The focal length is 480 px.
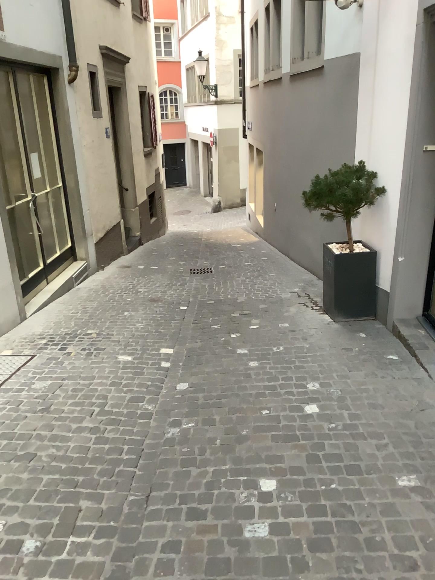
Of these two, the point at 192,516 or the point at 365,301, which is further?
the point at 365,301

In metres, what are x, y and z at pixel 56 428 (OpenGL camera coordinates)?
(-0.98, -0.85, -2.93)

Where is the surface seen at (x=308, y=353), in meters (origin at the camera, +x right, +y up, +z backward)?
(0.74, -0.54, -4.00)

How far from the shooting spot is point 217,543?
6.59 feet

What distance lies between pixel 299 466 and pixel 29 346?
2.80 metres

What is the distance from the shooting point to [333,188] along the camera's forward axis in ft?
15.2

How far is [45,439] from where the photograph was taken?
281 centimetres

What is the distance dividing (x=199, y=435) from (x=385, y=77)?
3.49 meters

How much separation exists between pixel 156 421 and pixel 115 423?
9.9 inches

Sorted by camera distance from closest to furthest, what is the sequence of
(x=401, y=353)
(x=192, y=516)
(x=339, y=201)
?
1. (x=192, y=516)
2. (x=401, y=353)
3. (x=339, y=201)

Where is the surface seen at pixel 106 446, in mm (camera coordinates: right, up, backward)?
(-636, -898, -2746)

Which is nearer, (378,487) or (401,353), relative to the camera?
(378,487)

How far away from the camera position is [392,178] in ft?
13.3

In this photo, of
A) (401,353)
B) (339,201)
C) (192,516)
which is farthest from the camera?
(339,201)

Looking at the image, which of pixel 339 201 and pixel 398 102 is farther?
pixel 339 201

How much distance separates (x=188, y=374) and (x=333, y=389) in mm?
1102

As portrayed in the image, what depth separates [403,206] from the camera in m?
3.99

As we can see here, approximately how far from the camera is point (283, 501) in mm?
2236

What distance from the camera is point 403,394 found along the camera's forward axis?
3191 millimetres

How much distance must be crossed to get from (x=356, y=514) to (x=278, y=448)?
2.01ft

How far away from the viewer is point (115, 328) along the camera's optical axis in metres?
4.76

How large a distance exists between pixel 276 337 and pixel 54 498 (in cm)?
254

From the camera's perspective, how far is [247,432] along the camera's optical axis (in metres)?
2.85
